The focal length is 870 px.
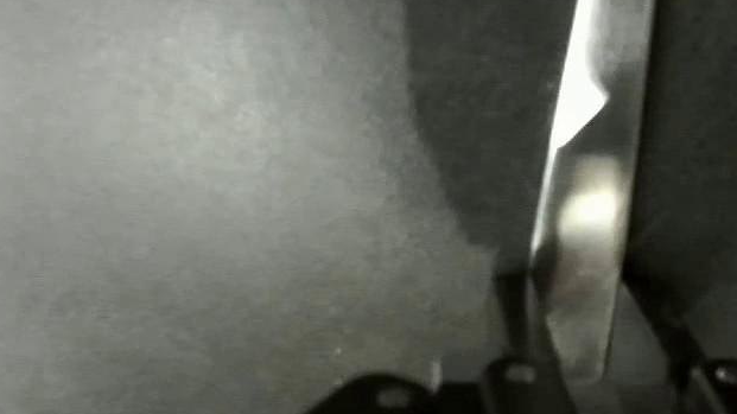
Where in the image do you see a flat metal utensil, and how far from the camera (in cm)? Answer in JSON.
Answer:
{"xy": [602, 88], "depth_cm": 14.9}

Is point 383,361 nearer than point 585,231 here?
No

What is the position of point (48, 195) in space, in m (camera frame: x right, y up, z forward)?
(-0.062, 0.002, 0.173)

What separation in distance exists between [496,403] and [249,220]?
72mm

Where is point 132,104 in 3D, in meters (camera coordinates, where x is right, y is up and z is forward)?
(-0.043, 0.018, 0.162)

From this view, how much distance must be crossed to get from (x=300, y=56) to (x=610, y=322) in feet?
0.258

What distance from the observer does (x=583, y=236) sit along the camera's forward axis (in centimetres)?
16.1

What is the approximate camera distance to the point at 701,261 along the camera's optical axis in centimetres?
16.3

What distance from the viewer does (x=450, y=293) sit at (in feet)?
0.570

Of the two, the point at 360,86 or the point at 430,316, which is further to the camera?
the point at 430,316

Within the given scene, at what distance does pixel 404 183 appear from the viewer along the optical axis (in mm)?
163

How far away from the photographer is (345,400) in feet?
0.381

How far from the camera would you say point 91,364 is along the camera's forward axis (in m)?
0.193

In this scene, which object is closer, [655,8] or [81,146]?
[655,8]

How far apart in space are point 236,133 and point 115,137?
2.3 cm

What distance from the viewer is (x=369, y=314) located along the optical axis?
17.8 centimetres

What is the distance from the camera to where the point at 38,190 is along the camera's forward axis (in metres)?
0.173

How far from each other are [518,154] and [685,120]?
3.0 centimetres
